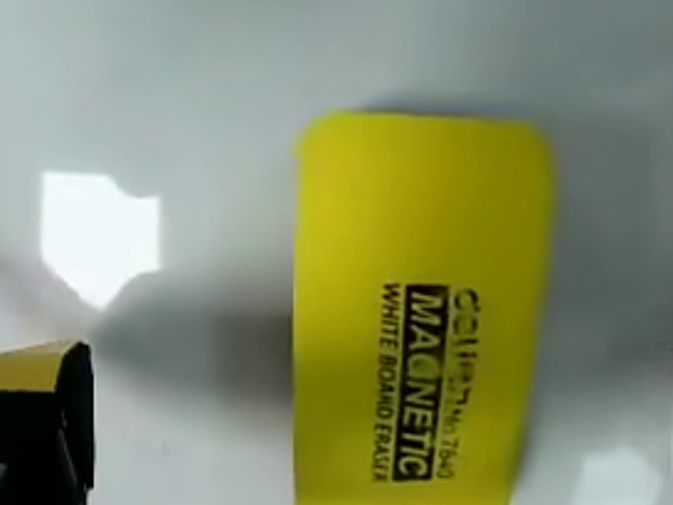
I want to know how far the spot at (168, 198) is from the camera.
I'd estimate 12.3 cm.

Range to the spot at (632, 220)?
12.2 cm from the camera.

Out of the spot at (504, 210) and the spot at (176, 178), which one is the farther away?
I'd go with the spot at (176, 178).

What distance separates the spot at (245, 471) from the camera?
The spot at (245, 471) sits about 13.6 cm away.

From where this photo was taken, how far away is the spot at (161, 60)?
The camera is 11.7 cm from the spot at (161, 60).

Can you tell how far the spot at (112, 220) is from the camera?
Close to 12.4 cm.

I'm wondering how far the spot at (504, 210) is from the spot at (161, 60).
8.7 cm

